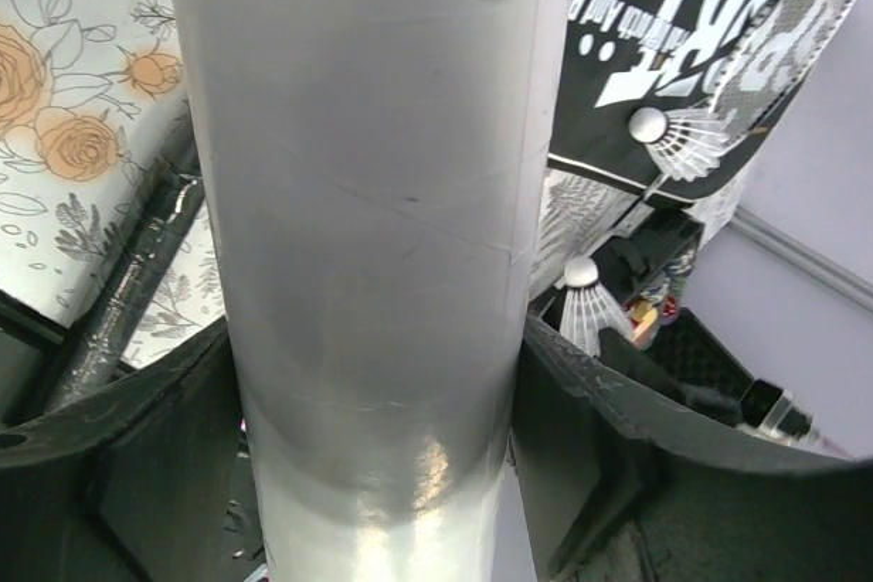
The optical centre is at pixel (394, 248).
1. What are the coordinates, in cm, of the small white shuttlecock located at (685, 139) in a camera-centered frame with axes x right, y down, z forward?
23.1, -8.7, 48.0
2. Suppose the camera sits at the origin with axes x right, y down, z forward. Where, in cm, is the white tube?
-0.3, -2.8, 7.1
